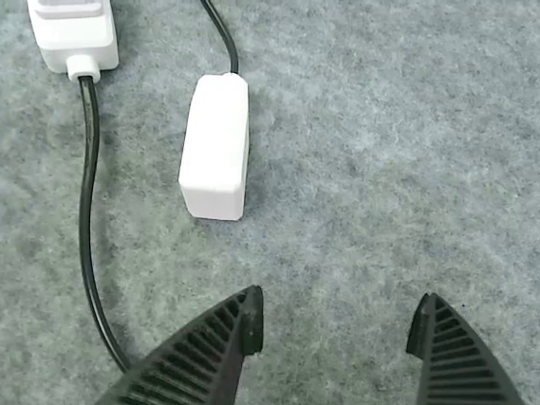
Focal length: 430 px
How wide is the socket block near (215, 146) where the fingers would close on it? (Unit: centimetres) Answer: 2.3
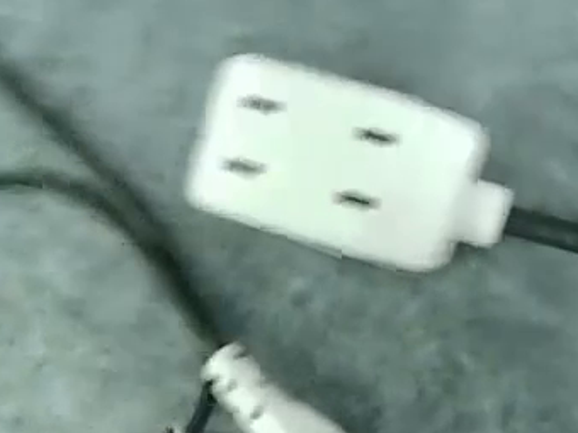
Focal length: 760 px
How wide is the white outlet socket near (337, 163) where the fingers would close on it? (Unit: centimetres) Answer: 3.0
